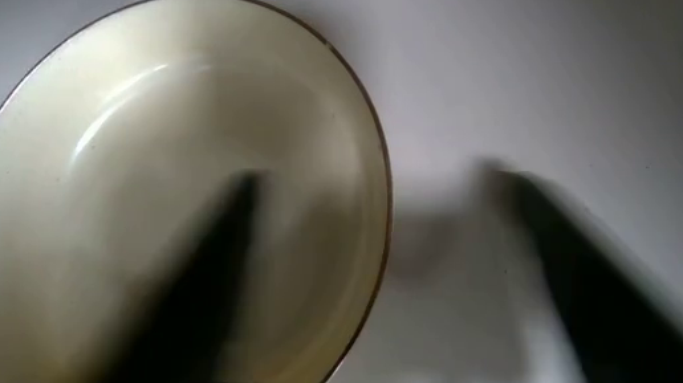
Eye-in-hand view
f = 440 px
Not the pixel distance, the real one: how far is point (326,318) from the small dish at (108,182) in cm? 9.7
I need to know: is the small dish at (108,182) nearer the camera than point (276,322) is? (yes/no) No.
Which would the camera see as farther away: point (204,114) or point (326,318)? point (204,114)
